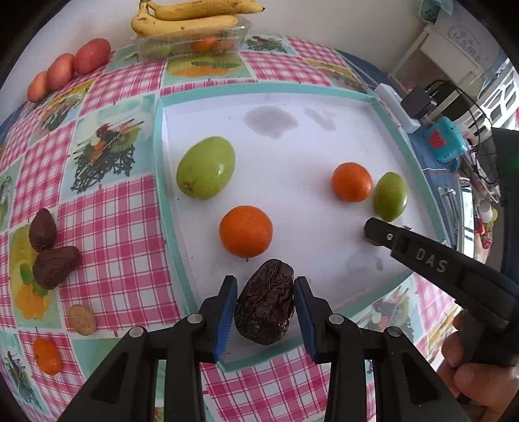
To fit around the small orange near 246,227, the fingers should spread 3.5 cm.
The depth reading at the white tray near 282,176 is 17.5 cm.
